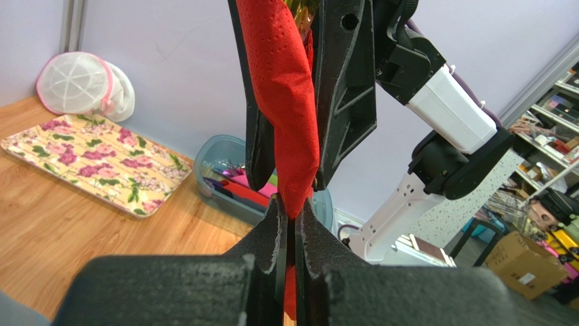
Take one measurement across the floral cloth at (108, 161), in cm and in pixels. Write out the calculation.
Real size ≈ 30.2 cm
Edge pixels: (37, 126), (171, 193)
Size in the image = sqrt((171 - 37)^2 + (193 - 126)^2) = 150 px
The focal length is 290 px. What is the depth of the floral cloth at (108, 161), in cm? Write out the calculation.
Distance from the camera = focal length * real size / size in the image = 290 * 30.2 / 150 = 58.4 cm
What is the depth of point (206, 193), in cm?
67.1
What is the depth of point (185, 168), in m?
0.732
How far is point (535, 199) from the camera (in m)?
3.629
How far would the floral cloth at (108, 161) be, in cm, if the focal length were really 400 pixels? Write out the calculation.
Distance from the camera = focal length * real size / size in the image = 400 * 30.2 / 150 = 80.5 cm
